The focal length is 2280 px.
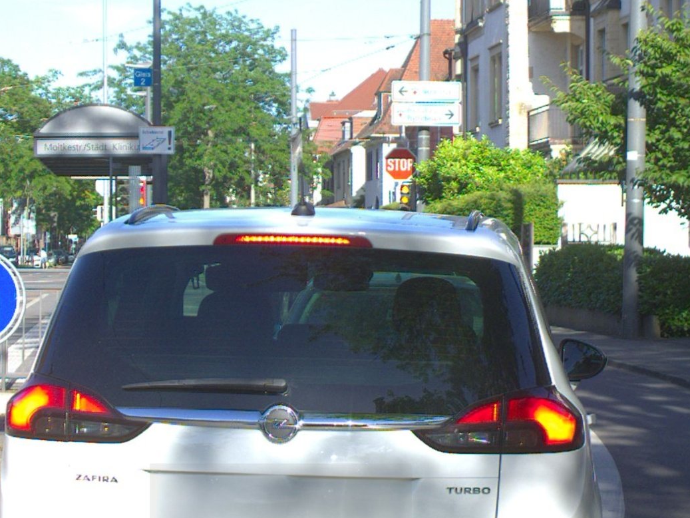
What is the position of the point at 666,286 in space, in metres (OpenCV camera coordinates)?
(4.84, 0.41, 34.60)

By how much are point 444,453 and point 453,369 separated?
0.27m

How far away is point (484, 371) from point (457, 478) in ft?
1.00

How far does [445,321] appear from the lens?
6.34m

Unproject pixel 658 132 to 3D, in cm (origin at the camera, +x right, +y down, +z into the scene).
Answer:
(475, -190, 3477)

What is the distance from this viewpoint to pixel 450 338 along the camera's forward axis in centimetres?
635

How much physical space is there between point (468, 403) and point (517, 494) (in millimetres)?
295

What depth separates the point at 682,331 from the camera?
113 feet

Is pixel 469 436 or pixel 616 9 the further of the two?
pixel 616 9

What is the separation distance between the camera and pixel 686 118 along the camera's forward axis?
116 ft

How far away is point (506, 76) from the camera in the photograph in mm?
71474

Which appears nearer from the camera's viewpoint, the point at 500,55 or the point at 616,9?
the point at 616,9

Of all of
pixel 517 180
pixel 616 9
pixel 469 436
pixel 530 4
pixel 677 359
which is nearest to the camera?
pixel 469 436

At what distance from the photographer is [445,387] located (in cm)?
632

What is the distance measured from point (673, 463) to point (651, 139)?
1881cm

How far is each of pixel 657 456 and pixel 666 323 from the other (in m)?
18.0

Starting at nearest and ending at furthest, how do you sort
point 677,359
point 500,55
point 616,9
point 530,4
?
1. point 677,359
2. point 616,9
3. point 530,4
4. point 500,55

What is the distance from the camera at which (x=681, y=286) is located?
3436 cm

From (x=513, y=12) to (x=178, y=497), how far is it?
64.8 metres

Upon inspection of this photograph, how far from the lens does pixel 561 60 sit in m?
67.2

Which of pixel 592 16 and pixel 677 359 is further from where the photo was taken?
pixel 592 16

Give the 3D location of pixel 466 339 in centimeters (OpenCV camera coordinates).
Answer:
(34, 22, 643)

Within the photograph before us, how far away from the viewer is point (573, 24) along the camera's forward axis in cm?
6398
